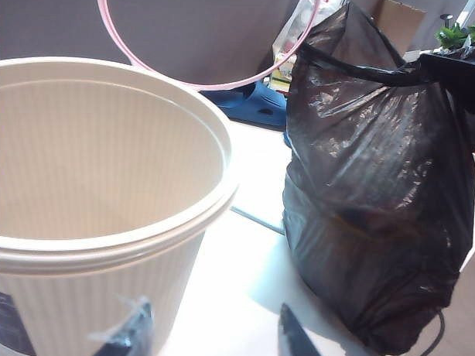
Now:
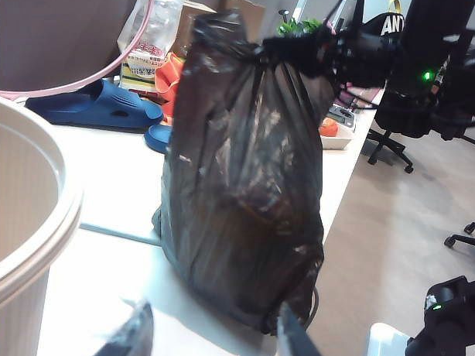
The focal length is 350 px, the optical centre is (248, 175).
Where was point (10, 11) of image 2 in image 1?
[192, 17]
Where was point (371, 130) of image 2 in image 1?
out of view
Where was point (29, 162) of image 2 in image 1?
[203, 145]
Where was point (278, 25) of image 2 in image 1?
[437, 30]
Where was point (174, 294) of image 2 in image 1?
[292, 283]
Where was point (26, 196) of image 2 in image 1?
[196, 172]
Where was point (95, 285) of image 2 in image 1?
[228, 258]
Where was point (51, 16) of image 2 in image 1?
[223, 23]
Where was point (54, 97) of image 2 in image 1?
[214, 93]
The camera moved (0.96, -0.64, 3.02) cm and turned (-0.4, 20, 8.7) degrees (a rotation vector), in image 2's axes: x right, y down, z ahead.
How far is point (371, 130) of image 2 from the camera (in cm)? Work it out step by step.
In image 1: out of view, so can't triangulate
Estimated depth ≈ 333.3 cm
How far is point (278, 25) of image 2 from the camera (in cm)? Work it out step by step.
In image 1: (437, 30)
Lens distortion: small
With the camera's turn undone = (437, 30) rotated by (0.4, -20, -8.7) degrees = (279, 27)
Disparity in y = 27 - 25 = 2 px, too small to triangulate
Estimated depth ≈ 190.7 cm
